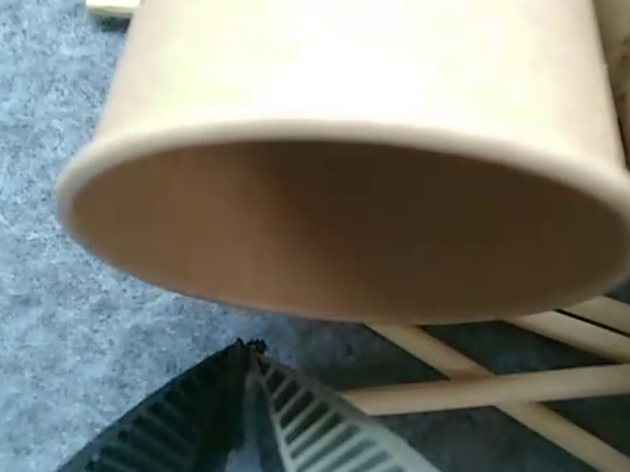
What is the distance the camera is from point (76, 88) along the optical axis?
0.455ft

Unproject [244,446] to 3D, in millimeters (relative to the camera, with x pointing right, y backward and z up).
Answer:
(-14, -127, -42)

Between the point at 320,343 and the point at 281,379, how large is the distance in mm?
17

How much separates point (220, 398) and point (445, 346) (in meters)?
0.045

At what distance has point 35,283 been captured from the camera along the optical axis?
0.133 meters

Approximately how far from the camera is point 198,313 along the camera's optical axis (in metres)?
0.132

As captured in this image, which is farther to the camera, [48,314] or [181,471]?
[48,314]

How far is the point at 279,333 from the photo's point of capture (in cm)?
13.1

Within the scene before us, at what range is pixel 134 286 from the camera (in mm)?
132

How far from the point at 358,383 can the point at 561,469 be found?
0.042m

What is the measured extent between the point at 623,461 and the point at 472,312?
0.050m

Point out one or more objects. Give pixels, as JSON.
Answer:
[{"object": "cup", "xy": [362, 139]}]

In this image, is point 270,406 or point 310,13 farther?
point 270,406

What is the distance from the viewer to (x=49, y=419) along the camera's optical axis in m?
0.129

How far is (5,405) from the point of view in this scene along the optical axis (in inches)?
5.08

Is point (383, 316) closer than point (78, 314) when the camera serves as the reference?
Yes

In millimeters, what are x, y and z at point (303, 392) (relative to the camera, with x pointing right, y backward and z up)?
(-2, -109, -27)

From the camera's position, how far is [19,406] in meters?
0.129
